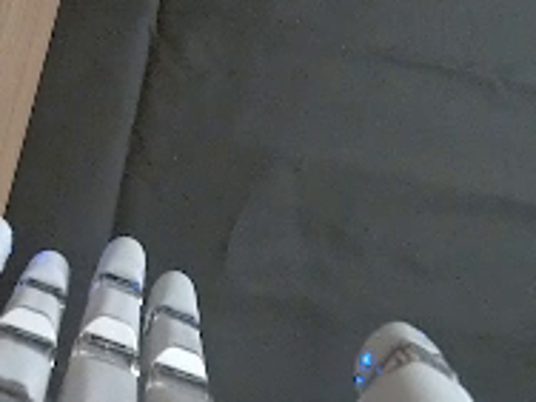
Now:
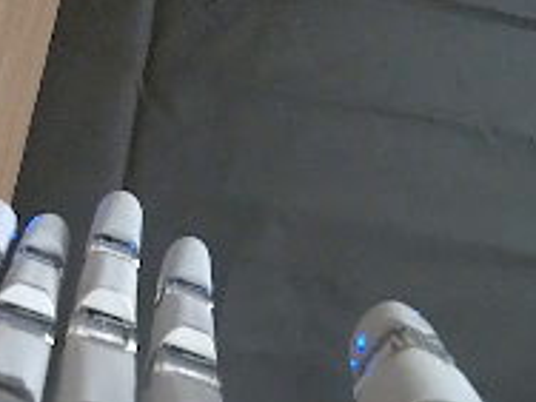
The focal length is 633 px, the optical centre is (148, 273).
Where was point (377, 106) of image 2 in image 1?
[389, 55]
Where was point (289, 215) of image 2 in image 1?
[298, 161]
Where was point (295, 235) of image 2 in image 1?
[303, 181]
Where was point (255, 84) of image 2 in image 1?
[267, 30]
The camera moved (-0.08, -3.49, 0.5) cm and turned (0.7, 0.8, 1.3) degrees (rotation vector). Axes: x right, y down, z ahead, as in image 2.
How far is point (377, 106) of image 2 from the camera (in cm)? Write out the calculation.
In image 1: (389, 55)
Lens distortion: small, but non-square pixels can throw off triangulation
Depth by eye ≈ 49.5 cm
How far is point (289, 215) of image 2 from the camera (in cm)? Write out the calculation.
In image 1: (298, 161)
Lens distortion: small, but non-square pixels can throw off triangulation
Depth by eye ≈ 49.0 cm
